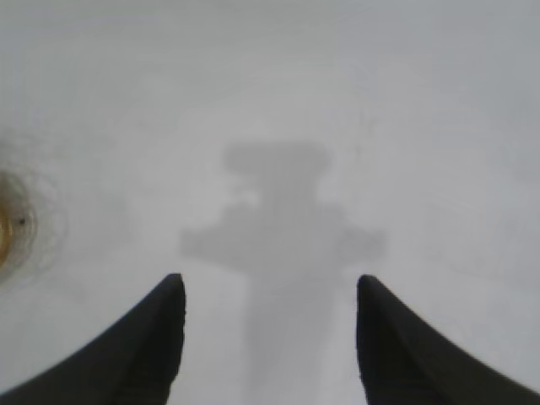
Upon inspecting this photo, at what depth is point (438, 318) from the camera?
361 millimetres

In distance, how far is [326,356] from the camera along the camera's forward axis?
1.185ft

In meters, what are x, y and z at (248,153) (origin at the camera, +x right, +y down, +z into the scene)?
(-0.021, -0.033, 0.364)

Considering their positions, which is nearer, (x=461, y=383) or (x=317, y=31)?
(x=461, y=383)

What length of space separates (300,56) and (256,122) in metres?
0.067

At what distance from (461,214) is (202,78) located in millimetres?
244

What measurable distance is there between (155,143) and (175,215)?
2.47 inches

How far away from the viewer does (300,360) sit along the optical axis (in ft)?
1.186

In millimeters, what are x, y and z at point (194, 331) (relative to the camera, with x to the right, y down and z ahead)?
(-65, 115, 363)

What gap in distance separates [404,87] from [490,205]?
4.77 inches

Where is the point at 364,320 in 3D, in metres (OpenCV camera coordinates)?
(0.024, 0.033, 0.112)

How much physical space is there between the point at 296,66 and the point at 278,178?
0.313 feet

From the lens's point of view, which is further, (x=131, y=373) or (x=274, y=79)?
(x=274, y=79)

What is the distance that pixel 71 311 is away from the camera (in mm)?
365

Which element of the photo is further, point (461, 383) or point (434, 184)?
point (434, 184)

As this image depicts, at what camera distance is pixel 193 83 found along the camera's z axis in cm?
36.4

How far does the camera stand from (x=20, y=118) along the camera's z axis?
14.39 inches

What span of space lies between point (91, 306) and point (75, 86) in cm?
18.5

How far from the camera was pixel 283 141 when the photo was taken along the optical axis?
0.363 meters

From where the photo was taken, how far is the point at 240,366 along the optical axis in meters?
0.362

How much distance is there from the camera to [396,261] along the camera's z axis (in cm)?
36.1
